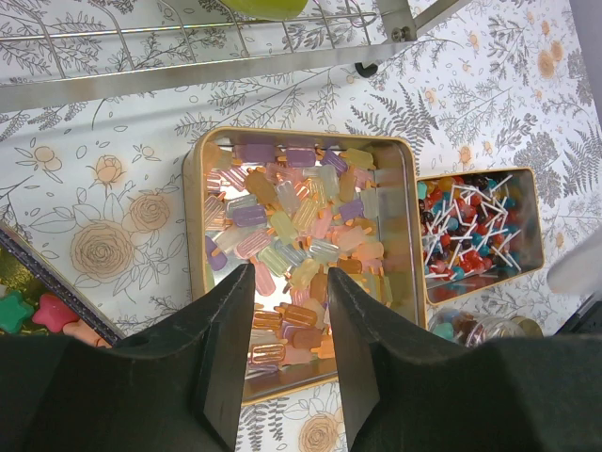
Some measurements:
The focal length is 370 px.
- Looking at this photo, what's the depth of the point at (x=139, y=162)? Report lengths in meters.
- roughly 0.264 metres
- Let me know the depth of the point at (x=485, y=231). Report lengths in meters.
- roughly 0.412 metres
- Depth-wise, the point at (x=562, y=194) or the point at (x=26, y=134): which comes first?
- the point at (x=26, y=134)
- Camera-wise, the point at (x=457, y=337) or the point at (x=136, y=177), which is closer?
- the point at (x=136, y=177)
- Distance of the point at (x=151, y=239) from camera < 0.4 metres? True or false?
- true
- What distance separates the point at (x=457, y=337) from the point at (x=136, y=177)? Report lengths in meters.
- roughly 0.323 metres
